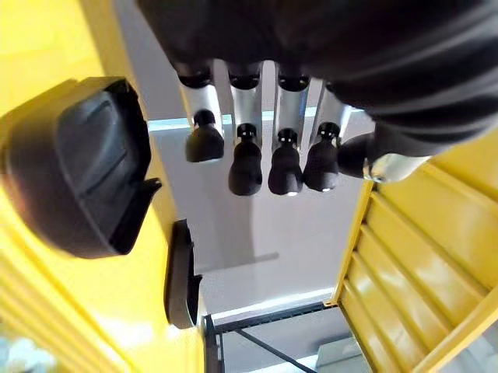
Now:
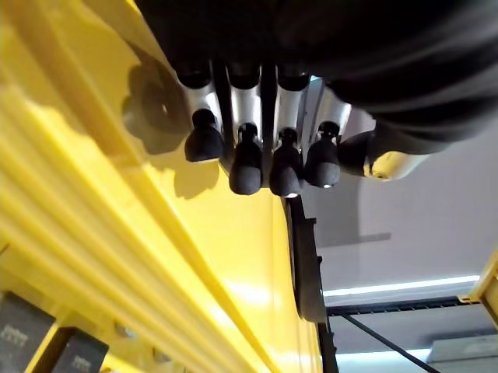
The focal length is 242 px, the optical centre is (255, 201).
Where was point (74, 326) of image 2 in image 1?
out of view
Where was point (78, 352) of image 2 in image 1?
out of view
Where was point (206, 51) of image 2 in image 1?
on the gripper
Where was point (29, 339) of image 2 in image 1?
out of view
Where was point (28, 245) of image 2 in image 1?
out of view
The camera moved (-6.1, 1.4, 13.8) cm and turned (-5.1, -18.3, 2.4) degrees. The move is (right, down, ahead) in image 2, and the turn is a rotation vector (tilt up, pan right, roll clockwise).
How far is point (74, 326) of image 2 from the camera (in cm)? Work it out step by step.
In image 1: out of view, so can't triangulate
Estimated depth ≈ 7.9 cm
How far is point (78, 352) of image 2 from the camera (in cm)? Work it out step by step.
In image 1: out of view, so can't triangulate
Estimated depth ≈ 8.7 cm
